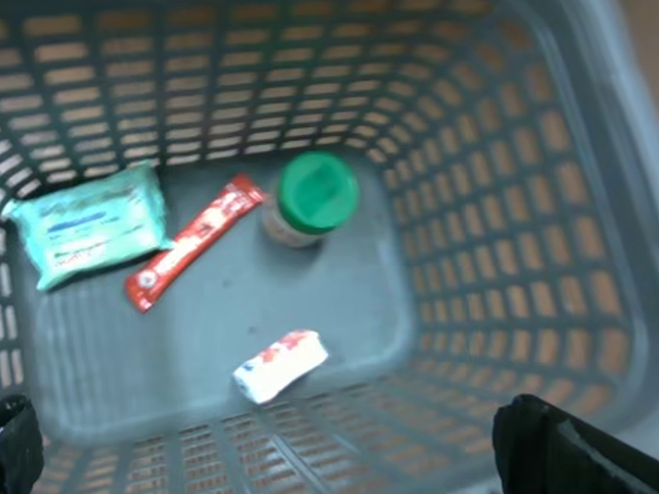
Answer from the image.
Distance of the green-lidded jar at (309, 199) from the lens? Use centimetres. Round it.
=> 39 centimetres.
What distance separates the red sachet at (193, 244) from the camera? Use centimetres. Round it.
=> Depth: 43 centimetres.
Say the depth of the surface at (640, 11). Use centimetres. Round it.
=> That's 60 centimetres.
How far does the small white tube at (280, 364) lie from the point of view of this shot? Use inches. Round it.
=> Its depth is about 15 inches.
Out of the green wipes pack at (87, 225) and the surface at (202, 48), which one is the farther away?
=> The green wipes pack at (87, 225) is the farther one.
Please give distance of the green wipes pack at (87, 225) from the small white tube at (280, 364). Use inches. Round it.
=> Roughly 8 inches.
